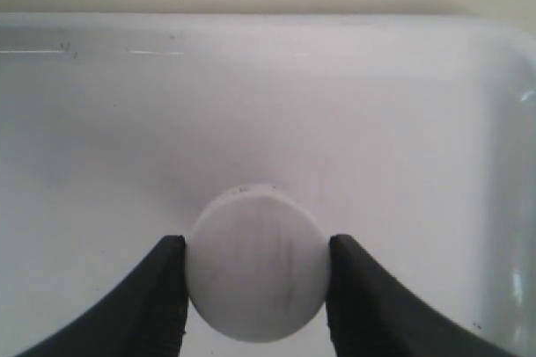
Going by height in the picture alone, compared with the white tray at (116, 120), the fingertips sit lower.
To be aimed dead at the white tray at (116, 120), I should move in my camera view up.
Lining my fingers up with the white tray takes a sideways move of 0.059m to the left.
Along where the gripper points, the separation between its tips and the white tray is 0.078m.
